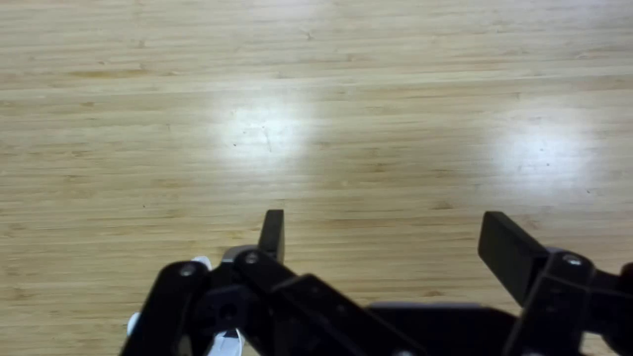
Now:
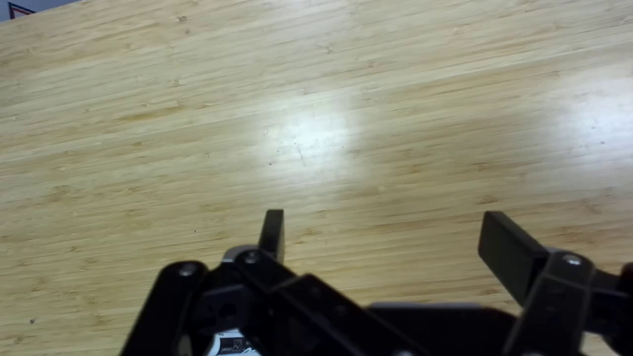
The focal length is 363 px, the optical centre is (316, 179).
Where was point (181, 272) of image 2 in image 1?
on the gripper
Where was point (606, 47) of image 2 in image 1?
[562, 77]
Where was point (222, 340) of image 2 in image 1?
hidden
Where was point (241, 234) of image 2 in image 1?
[196, 214]
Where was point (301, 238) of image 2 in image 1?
[258, 225]
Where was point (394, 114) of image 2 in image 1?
[366, 112]
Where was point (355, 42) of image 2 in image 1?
[337, 34]
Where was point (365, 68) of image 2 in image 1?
[344, 62]
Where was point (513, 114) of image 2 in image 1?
[475, 128]
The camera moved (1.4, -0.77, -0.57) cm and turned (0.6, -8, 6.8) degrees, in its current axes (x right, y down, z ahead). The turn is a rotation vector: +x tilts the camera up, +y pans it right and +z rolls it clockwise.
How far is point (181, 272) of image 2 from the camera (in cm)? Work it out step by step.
Same point in image 1: it moves with the camera, so can't triangulate
Depth by eye ~ 10.5 cm
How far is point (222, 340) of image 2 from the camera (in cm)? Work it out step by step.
Same point in image 1: hidden, so can't triangulate
Depth by eye ~ 31.0 cm
